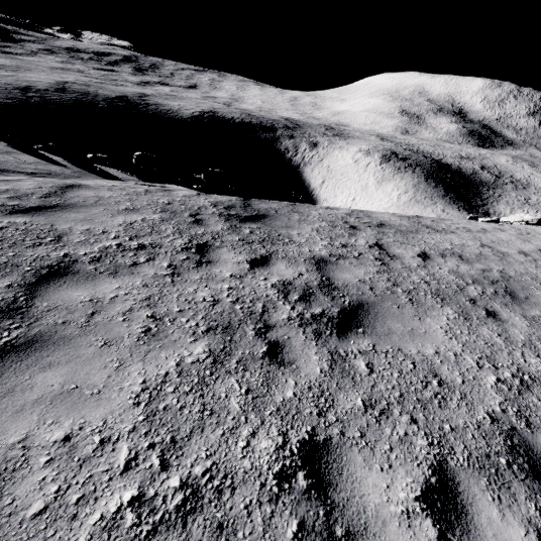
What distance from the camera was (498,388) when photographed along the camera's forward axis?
368 centimetres

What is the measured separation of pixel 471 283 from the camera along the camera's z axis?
6.41 m

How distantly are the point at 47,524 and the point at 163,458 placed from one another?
0.72m

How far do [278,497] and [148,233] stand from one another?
491cm

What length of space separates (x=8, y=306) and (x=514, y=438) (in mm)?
5526

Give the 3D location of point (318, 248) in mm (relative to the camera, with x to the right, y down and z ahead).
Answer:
(1016, -432, 6709)

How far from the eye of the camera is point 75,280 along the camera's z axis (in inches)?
170

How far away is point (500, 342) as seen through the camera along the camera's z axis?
15.0 feet

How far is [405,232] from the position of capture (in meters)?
9.22

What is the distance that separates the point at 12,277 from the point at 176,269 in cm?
194

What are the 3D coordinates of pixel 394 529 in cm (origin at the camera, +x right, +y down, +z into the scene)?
(89, 187, 217)

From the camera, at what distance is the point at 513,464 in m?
2.77

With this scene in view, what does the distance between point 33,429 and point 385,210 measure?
71965mm

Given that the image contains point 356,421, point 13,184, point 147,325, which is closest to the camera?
point 356,421

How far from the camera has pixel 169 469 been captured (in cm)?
234

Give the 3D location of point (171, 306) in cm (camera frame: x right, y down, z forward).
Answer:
(-124, 47, 414)

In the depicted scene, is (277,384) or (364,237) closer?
(277,384)

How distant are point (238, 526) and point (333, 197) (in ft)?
256

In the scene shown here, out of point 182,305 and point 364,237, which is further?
point 364,237

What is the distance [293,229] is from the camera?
7645mm

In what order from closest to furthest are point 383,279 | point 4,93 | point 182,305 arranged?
point 182,305, point 383,279, point 4,93

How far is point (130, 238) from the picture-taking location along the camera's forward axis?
5683mm

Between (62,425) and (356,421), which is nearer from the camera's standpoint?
(62,425)
